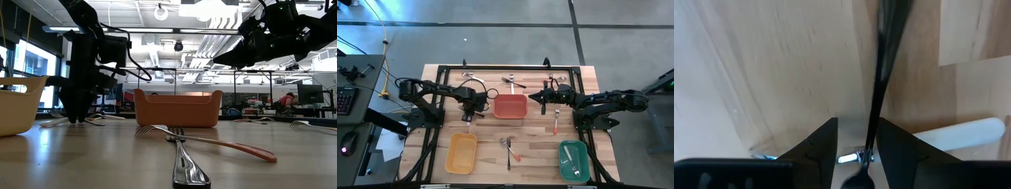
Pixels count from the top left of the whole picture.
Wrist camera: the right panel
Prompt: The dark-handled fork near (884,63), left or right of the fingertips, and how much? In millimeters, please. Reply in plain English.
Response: Compared with the fingertips, the dark-handled fork near (884,63) sits off to the side by 12mm to the right.

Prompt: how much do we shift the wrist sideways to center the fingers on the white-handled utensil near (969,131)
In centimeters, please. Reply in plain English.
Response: Centering the tool tip on the white-handled utensil near (969,131) calls for a sideways translation of 6.5cm to the right.

